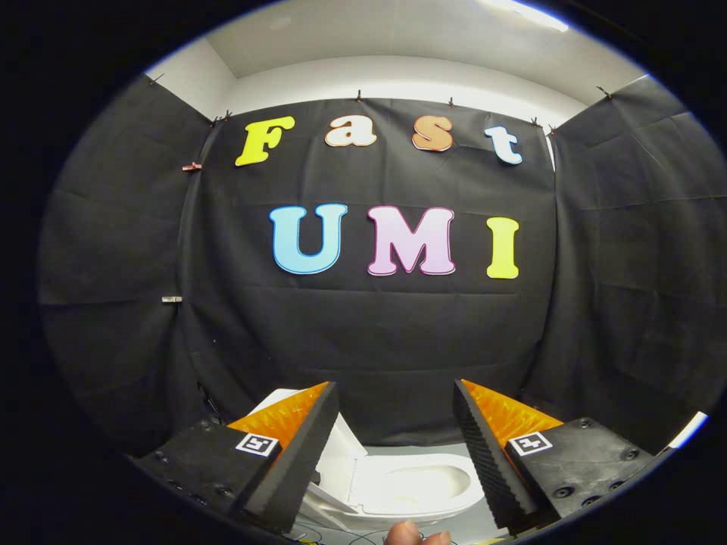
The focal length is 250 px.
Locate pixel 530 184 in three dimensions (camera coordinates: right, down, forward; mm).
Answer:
(801, -521, 952)

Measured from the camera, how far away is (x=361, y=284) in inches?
38.27

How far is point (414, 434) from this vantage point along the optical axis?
39.57 inches

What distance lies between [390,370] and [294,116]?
1480 millimetres

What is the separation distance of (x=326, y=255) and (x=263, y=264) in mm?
271

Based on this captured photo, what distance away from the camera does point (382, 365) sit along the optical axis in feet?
3.15

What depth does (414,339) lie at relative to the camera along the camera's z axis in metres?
0.96

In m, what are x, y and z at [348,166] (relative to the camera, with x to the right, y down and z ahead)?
(-0.080, -0.538, 1.007)

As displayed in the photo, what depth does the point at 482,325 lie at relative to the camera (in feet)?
3.18

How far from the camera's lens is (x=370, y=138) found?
1.01 m

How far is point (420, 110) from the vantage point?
38.82 inches

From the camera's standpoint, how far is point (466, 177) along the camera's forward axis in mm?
989

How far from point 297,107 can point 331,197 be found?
698 mm

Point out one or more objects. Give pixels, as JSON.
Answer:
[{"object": "white toilet", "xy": [401, 491]}]

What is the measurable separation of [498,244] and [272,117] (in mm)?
1377
